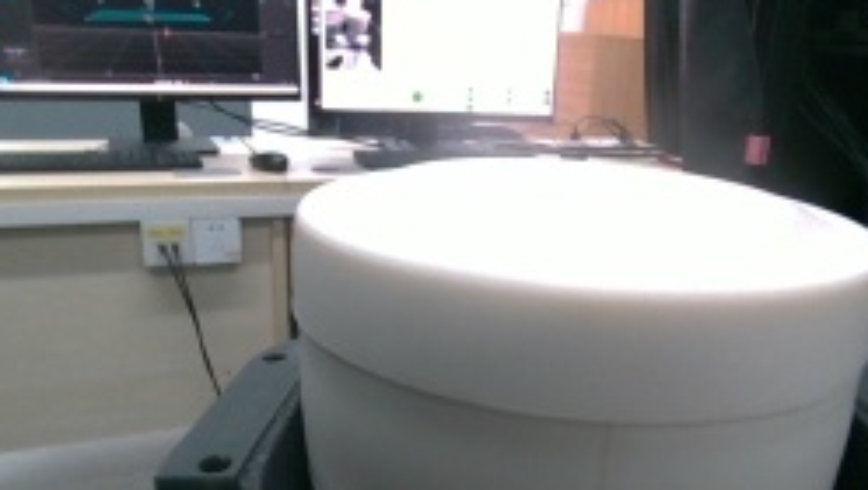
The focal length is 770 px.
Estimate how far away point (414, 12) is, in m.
1.702
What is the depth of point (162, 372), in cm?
146.1
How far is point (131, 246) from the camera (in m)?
1.355
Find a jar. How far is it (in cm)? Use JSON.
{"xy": [586, 355], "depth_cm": 5.7}
